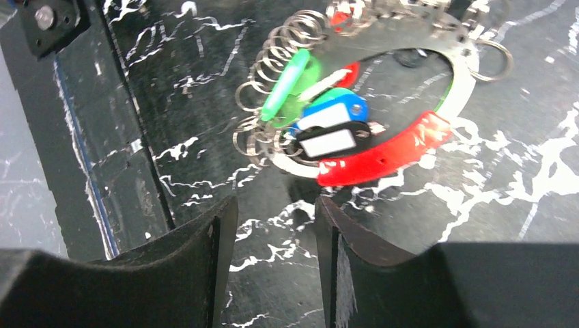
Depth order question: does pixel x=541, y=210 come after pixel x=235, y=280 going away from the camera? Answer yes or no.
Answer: No
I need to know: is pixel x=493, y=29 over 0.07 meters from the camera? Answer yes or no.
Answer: Yes
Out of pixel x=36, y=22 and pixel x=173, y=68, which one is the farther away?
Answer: Pixel x=36, y=22 is the farther one.
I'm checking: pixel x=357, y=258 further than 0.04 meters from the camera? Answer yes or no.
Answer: Yes
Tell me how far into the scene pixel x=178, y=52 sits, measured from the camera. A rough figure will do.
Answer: It's roughly 0.22 meters from the lens.
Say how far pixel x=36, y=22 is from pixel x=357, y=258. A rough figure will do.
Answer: It's about 0.35 meters.
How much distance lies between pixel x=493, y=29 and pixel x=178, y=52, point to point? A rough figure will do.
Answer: Estimated: 0.21 meters.
